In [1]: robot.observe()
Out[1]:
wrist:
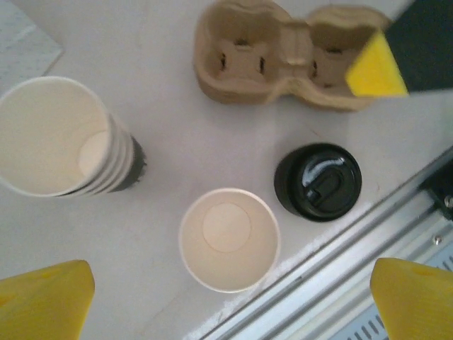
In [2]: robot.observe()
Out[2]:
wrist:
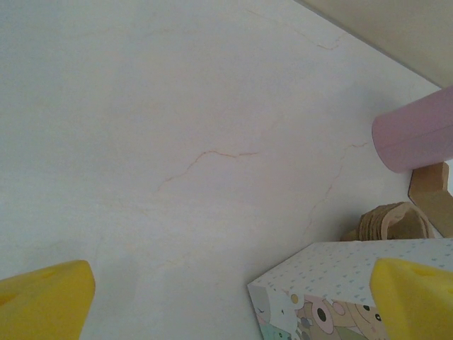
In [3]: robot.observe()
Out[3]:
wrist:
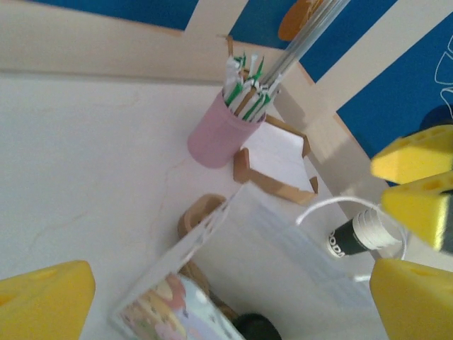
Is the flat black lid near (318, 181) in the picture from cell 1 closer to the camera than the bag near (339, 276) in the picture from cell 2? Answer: Nope
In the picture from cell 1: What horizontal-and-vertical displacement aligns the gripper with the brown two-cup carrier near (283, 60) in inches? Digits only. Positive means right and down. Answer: 2.2, -2.0
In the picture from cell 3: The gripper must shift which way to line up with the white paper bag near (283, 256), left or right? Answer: right
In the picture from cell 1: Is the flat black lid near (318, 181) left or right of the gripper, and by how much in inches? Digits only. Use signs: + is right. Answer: 3.7
